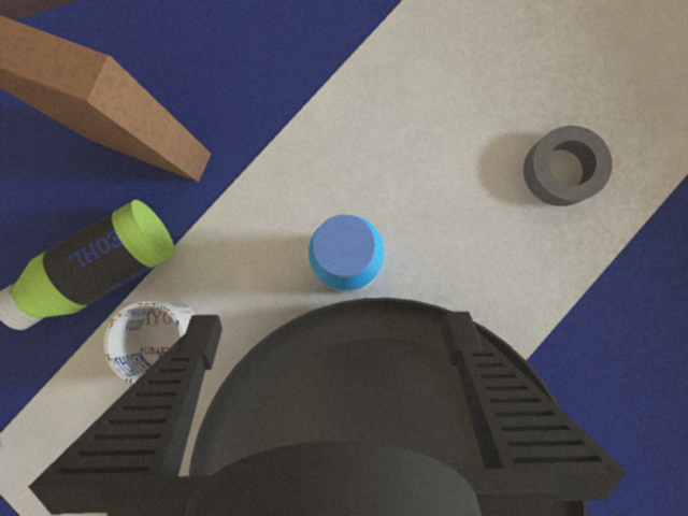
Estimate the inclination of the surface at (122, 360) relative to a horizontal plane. around 90°
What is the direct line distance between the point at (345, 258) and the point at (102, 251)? around 171 mm
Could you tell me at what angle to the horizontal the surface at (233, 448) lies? around 30°
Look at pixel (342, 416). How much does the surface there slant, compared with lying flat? around 0°
